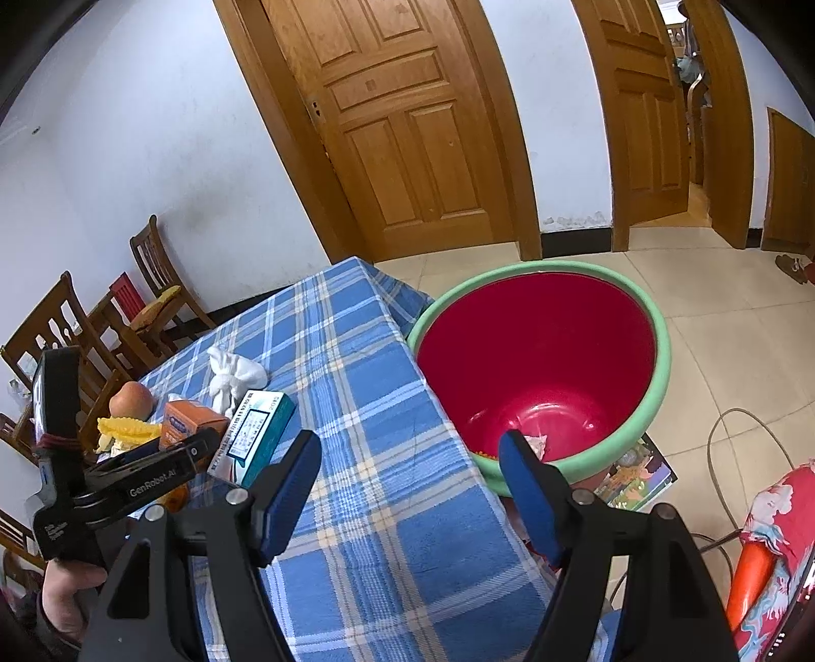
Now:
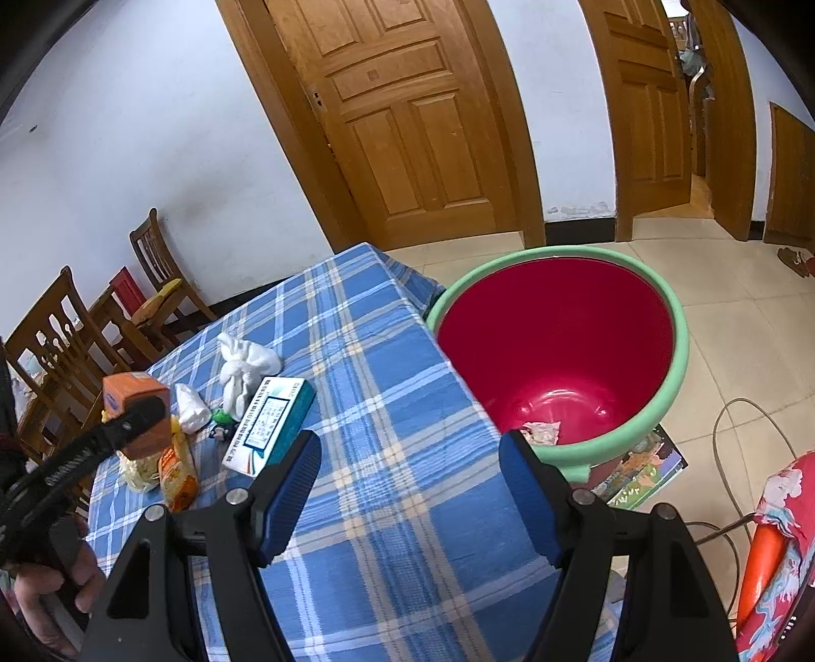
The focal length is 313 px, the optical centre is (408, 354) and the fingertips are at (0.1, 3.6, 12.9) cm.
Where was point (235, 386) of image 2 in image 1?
[223, 399]
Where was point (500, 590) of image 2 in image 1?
[459, 605]
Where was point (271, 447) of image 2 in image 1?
[251, 457]
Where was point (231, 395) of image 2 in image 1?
[219, 408]
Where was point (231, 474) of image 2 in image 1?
[217, 482]
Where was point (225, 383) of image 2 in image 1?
[214, 395]
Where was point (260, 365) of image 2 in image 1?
[247, 380]
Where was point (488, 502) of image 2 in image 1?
[452, 519]
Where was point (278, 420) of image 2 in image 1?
[259, 431]
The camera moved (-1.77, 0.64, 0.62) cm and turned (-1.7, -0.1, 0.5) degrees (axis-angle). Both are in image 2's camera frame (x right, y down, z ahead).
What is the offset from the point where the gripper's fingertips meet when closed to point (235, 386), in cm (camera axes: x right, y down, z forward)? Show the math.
Same point in image 1: (223, 399)
Lens distortion: too large to triangulate
Depth ≈ 25.0 cm
Right of the camera ≈ -15.6 cm
Down from the camera ≈ 2.9 cm
From the fingertips = (right, down, depth) - fingertips = (-15.6, 2.9, 25.0) - (0.1, 3.6, 12.9) = (-15.7, -0.7, 12.1) cm
Is that point where the fingertips would close? no
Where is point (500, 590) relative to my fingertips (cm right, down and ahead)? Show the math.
Same point in image 1: (459, 605)
Lens distortion: too large to triangulate
Depth ≈ 11.6 cm
Right of the camera ≈ 4.5 cm
Down from the camera ≈ 11.6 cm
From the fingertips = (right, down, depth) - fingertips = (4.5, 11.6, 11.6) - (0.1, 3.6, 12.9) = (4.4, 8.0, -1.3) cm
Is that point where the fingertips would close? no
